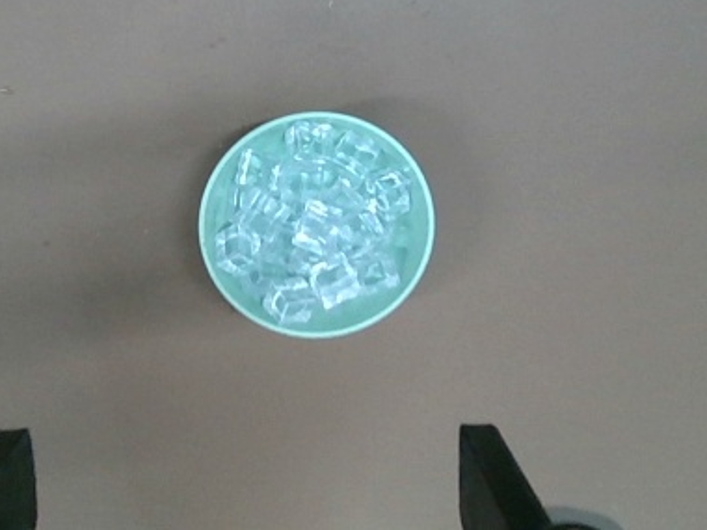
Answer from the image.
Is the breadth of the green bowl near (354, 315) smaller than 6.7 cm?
Nope.
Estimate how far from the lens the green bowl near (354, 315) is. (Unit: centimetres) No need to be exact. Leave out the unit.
43
